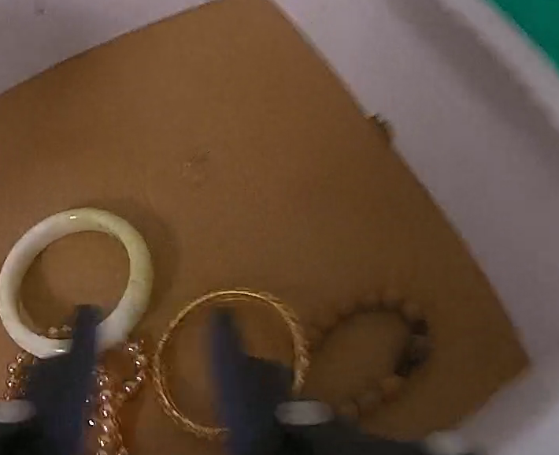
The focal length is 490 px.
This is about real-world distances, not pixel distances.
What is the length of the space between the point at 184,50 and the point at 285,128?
0.283ft

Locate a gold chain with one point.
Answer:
(109, 400)

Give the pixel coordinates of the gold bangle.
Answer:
[164, 386]

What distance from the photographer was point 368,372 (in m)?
0.208

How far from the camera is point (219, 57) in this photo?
0.281 m

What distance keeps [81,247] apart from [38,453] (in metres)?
0.174

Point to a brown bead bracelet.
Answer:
(377, 354)

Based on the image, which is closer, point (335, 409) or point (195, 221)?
point (335, 409)

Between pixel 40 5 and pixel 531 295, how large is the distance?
299mm

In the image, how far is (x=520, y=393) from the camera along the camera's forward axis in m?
0.201

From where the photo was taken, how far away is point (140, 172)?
9.80 inches

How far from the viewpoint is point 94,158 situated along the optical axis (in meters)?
0.252

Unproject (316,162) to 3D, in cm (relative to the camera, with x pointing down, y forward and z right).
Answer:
(-3.3, 25.1, 2.0)

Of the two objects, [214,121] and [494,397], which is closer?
[494,397]

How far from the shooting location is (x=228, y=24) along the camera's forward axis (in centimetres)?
29.2

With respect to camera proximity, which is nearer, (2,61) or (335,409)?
(335,409)

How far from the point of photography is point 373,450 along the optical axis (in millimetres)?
77

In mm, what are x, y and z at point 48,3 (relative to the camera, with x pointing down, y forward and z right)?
(-132, 237, -130)

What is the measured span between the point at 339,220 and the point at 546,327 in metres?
0.114

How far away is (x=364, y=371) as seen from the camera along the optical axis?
0.684 ft

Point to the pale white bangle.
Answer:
(72, 279)
